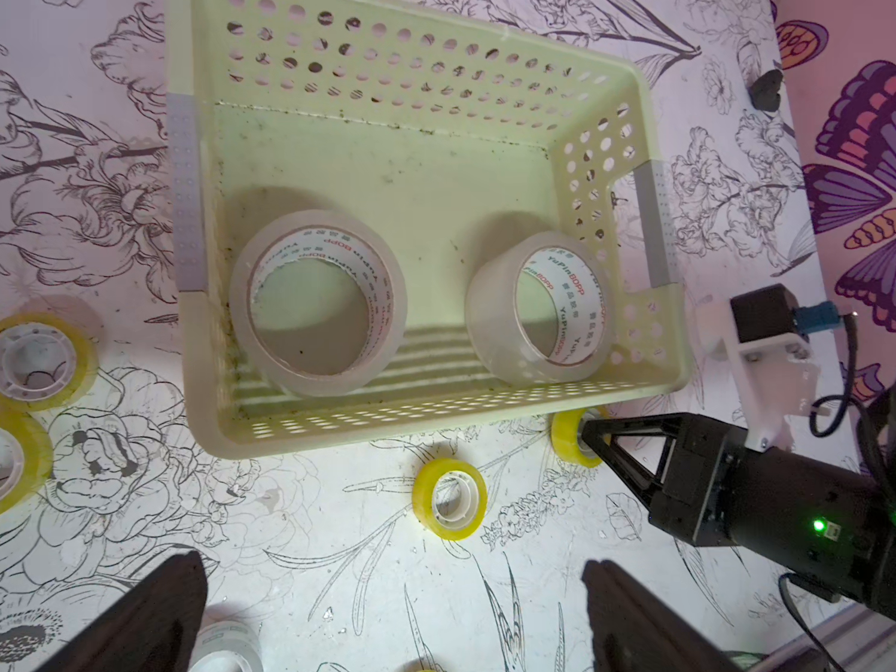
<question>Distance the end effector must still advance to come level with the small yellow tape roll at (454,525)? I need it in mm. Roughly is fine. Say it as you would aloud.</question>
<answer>One hundred twenty-seven millimetres.</answer>
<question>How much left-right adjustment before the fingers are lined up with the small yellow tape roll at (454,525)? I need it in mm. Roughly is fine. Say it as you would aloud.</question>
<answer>Forty-one millimetres to the right.</answer>
